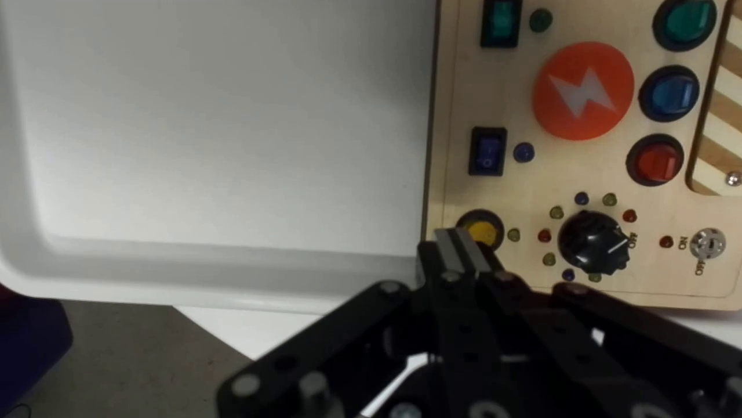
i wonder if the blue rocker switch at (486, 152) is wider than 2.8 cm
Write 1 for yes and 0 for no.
0
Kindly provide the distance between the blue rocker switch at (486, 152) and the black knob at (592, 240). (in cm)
They're about 6.1 cm apart.
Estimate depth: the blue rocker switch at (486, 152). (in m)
The depth is 0.191 m.
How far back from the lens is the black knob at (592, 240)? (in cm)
Close to 18.8 cm.
